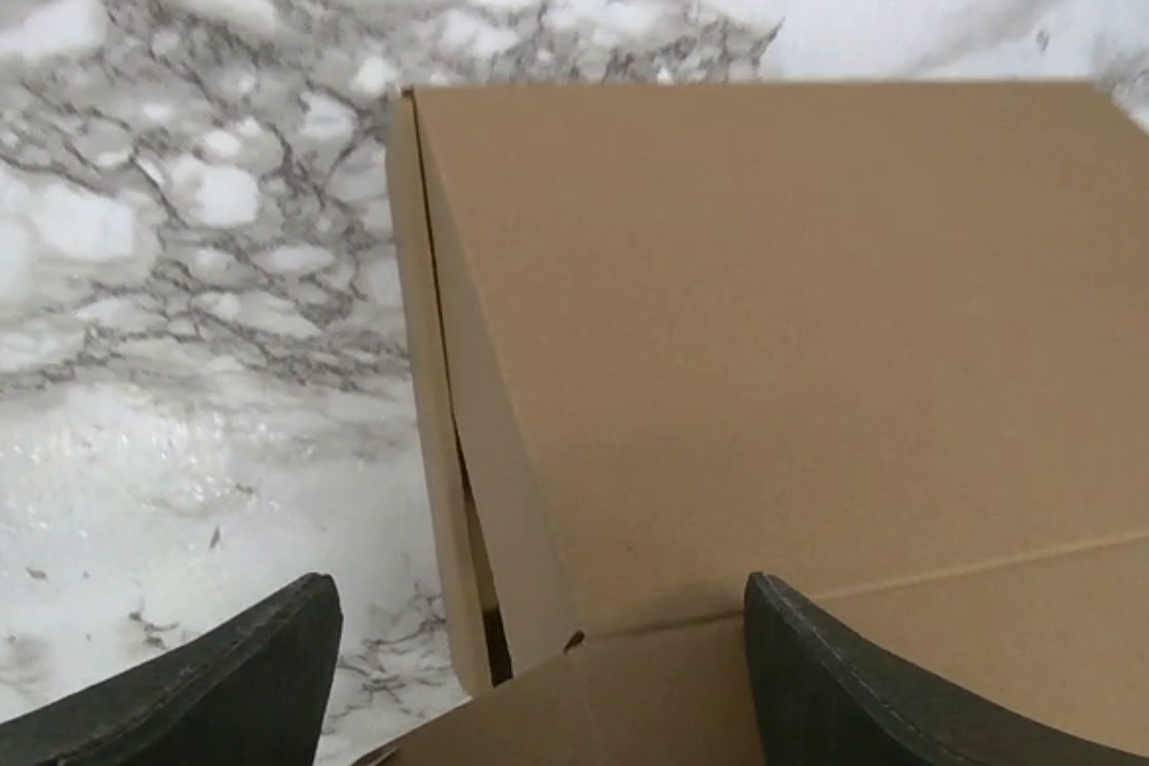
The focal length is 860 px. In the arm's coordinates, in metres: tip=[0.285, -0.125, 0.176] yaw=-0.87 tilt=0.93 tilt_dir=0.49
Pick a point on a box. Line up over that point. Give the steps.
Box: pixel (865, 340)
Spot straight below the gripper: (501, 576)
Offset right in the image ≈ 0.089 m
Offset up in the image ≈ 0.056 m
Image right, in the arm's axes = (cos(yaw), sin(yaw)) = (cos(-0.87), sin(-0.87)) = (0.645, -0.764)
Image up, in the arm's axes = (-sin(yaw), cos(yaw)) = (0.764, 0.645)
Move = offset right × image right + offset up × image up = 0.089 × (0.645, -0.764) + 0.056 × (0.764, 0.645) = (0.100, -0.032) m
Target = tip + move = (0.285, -0.125) + (0.100, -0.032) = (0.385, -0.157) m
Length of the move = √(0.100² + (-0.032)²) = 0.105 m
Lined up already (within 0.02 m)? 0.105 ≥ 0.02, so no
